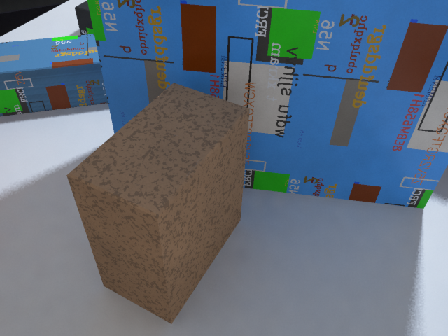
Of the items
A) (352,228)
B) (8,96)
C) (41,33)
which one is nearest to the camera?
(352,228)

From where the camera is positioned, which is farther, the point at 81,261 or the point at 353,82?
the point at 81,261

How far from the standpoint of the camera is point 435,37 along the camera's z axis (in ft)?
0.60

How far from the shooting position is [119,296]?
21.0cm

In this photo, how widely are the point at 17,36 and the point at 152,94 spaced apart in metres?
0.25

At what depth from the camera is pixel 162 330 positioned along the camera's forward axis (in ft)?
0.65

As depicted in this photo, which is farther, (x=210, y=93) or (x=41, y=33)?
(x=41, y=33)

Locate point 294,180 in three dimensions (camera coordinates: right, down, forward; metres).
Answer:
(0.042, 0.008, 0.253)

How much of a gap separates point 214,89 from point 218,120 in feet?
0.13

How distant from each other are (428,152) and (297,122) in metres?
0.07

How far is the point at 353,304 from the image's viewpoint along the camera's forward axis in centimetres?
21.0

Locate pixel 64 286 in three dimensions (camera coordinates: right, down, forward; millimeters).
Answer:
(-80, 60, 213)

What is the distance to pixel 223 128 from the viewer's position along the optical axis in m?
0.18

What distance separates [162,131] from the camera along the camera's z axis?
0.575 ft

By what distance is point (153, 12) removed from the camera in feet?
0.63

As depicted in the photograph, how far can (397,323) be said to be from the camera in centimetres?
20.3
